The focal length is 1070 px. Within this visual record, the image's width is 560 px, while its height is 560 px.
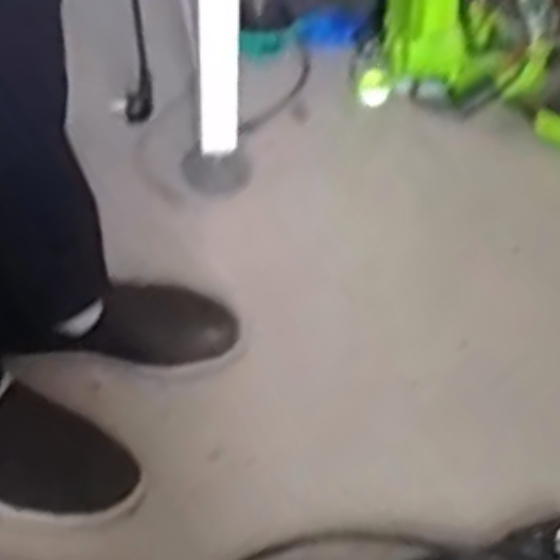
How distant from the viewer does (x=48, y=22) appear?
2.682 ft

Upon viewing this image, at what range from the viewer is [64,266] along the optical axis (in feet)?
3.138

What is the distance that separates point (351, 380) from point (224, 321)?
0.461 ft

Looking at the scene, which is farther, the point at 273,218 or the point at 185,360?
the point at 273,218

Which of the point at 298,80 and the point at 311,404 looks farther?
the point at 298,80

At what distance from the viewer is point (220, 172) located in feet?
4.021

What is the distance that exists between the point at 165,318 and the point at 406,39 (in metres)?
0.485

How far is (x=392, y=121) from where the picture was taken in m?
1.303

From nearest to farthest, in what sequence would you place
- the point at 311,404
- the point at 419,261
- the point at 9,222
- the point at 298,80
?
the point at 9,222 → the point at 311,404 → the point at 419,261 → the point at 298,80

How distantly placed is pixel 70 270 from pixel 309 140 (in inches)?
16.40

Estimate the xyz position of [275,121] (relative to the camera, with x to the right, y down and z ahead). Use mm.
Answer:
(-5, -186, 1287)

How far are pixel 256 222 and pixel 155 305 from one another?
20.6 cm

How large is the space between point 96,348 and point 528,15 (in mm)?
625

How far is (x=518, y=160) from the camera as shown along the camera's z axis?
1263mm

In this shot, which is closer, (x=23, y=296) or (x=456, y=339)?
(x=23, y=296)

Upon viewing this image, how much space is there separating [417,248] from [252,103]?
0.272 m

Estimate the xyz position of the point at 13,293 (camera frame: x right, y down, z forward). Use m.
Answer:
(-0.236, 0.012, 0.953)

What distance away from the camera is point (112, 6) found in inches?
41.86

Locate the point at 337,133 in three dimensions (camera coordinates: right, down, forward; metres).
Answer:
(0.068, -0.172, 1.289)

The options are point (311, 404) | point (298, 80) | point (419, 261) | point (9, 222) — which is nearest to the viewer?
point (9, 222)

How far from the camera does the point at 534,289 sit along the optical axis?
1.165 meters

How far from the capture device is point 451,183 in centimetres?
124.9

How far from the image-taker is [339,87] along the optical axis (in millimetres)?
1328
